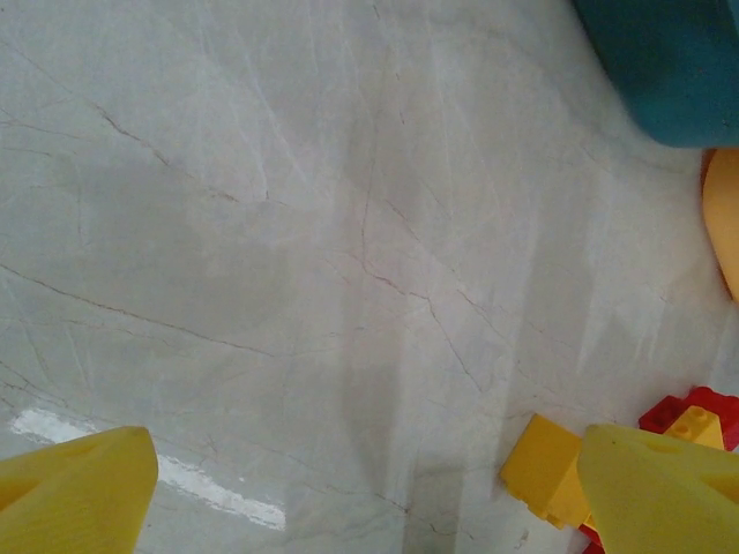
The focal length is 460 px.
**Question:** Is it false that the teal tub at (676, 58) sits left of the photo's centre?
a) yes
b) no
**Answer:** a

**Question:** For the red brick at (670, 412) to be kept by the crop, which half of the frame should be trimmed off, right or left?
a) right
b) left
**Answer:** b

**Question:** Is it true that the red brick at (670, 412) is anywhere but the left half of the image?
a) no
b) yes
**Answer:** b

